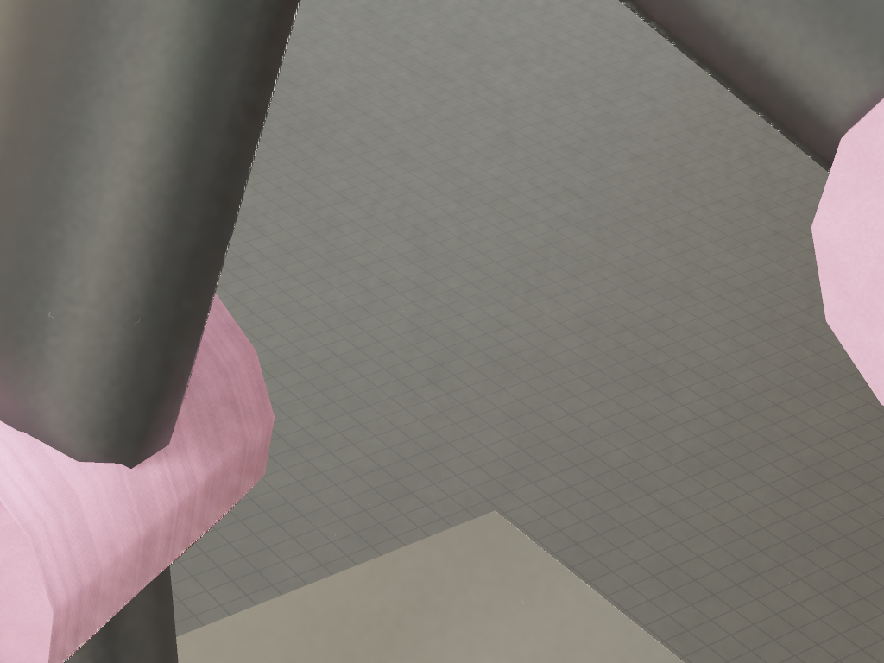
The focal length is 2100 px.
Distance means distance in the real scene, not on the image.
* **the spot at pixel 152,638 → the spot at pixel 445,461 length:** 1.96 metres
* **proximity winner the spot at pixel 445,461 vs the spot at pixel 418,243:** The spot at pixel 445,461
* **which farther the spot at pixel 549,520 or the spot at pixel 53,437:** The spot at pixel 549,520
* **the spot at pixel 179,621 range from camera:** 2.25 metres
